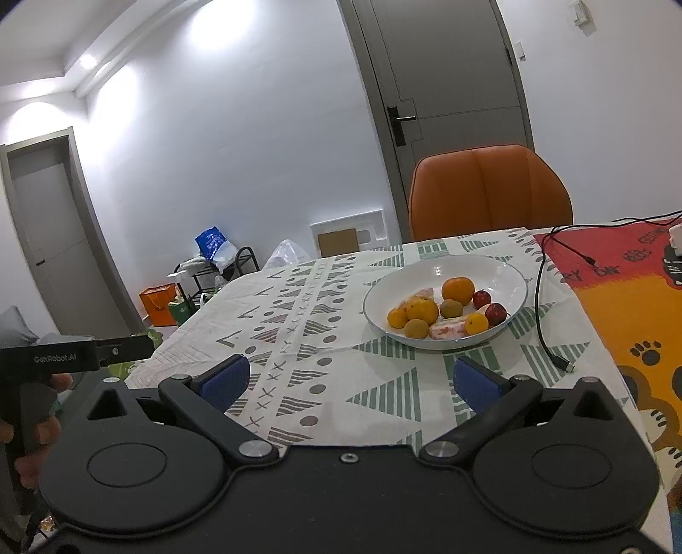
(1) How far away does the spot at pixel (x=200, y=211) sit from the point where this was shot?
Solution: Roughly 2.082 metres.
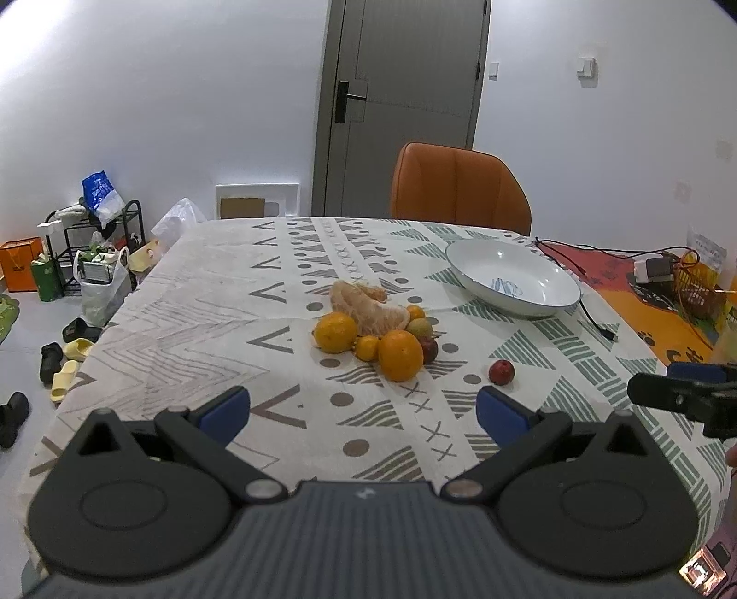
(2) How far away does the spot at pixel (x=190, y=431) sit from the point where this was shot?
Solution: Roughly 0.077 metres.
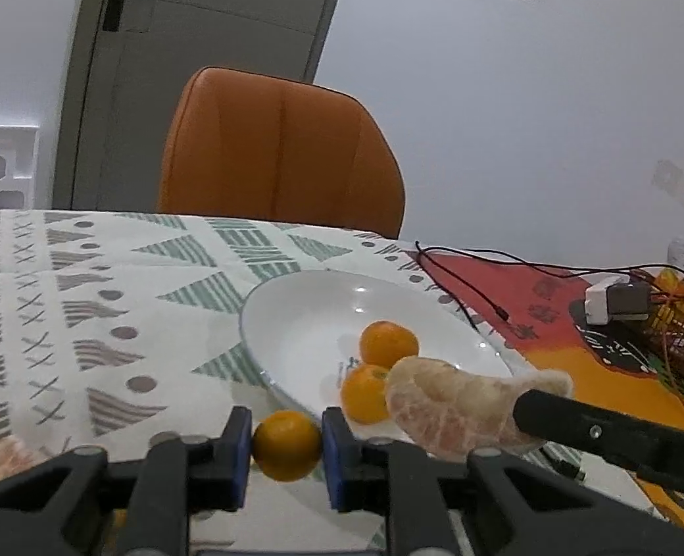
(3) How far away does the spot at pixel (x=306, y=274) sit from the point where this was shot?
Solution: Roughly 0.388 metres.
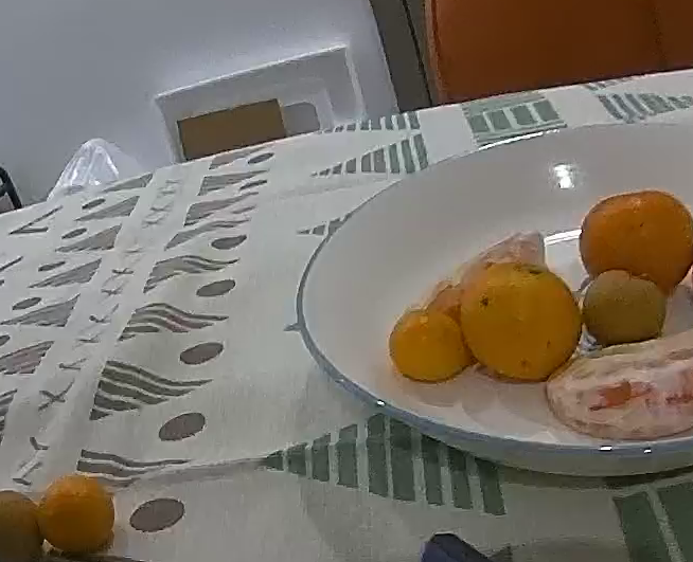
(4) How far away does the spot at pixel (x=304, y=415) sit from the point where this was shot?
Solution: Roughly 0.271 metres.
